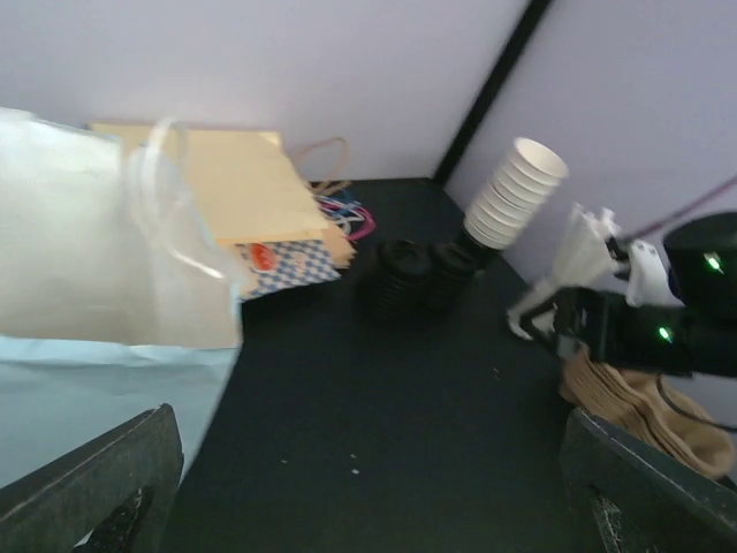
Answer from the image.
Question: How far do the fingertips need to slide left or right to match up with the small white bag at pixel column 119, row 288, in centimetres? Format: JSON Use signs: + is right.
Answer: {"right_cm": -26.1}

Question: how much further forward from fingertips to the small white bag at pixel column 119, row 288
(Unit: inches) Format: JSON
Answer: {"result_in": 13.0}

